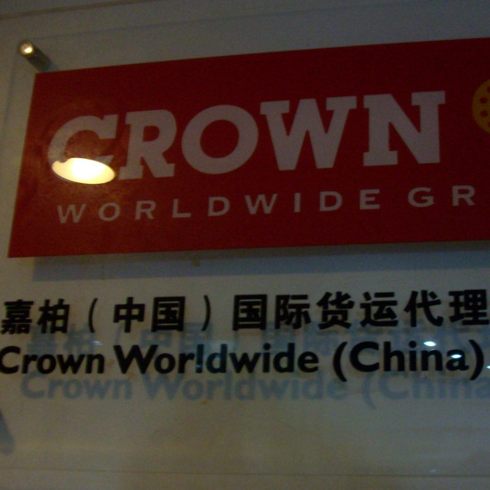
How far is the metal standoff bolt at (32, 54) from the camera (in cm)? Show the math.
Edge pixels: (20, 42), (49, 70)
Actual span ≈ 5.2 cm
Apparent span = sqrt((49 - 20)^2 + (70 - 42)^2) = 40 px
Focal length ≈ 750 px
Depth = focal length * actual span / apparent span = 750 * 5.2 / 40 = 97.5 cm
